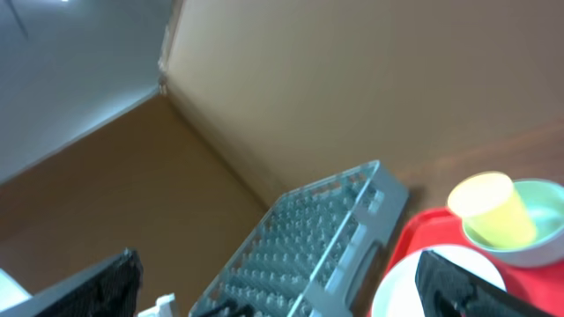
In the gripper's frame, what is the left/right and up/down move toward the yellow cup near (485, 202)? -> Go 25.6 cm right and 12.7 cm down.
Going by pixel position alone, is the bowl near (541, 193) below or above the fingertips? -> The bowl near (541, 193) appears above the fingertips in the picture.
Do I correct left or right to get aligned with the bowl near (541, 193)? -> Right, judging by the image.
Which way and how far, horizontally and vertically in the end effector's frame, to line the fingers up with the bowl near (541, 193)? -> You'd move 34.0 cm right and 12.5 cm down.
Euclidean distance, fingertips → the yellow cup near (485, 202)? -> 36.6 cm.
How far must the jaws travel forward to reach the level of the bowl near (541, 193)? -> 24.8 cm forward.
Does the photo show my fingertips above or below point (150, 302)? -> In the photo, the fingertips are above point (150, 302).
